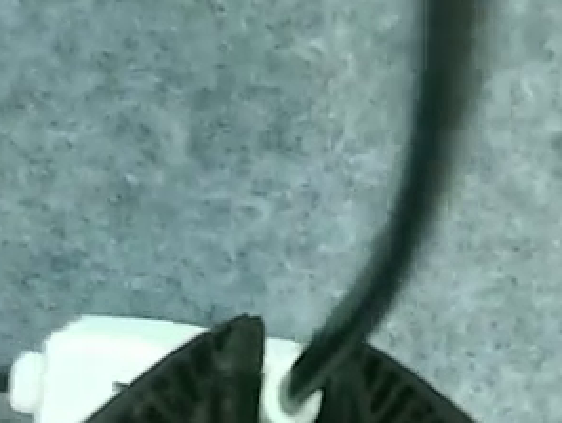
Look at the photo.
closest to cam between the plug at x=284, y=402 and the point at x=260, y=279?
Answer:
plug at x=284, y=402
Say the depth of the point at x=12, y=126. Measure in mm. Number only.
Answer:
182
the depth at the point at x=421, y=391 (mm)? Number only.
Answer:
114
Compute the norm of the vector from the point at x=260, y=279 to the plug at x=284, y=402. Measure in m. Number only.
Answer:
0.050
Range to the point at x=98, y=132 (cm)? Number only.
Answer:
17.8
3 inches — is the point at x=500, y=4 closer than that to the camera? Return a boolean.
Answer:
false
